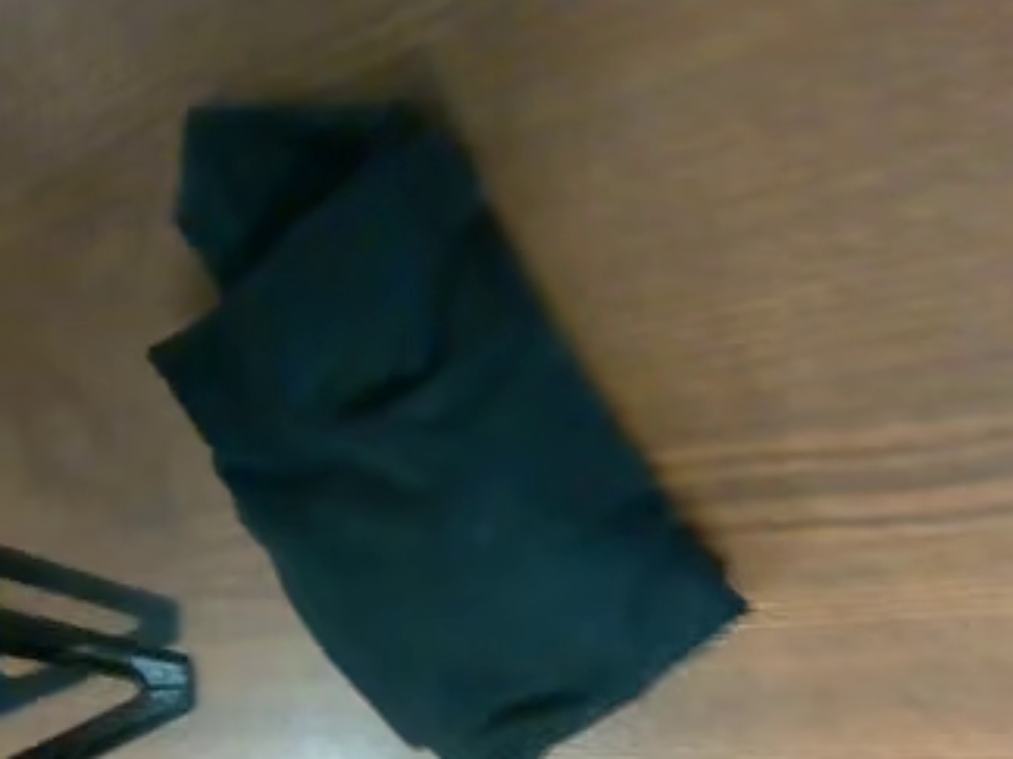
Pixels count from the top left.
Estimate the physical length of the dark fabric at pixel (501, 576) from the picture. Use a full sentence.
At full length, the dark fabric at pixel (501, 576) measures close to 243 millimeters.
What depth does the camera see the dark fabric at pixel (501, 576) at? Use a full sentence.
In this image, the depth of the dark fabric at pixel (501, 576) is roughly 333 millimeters.
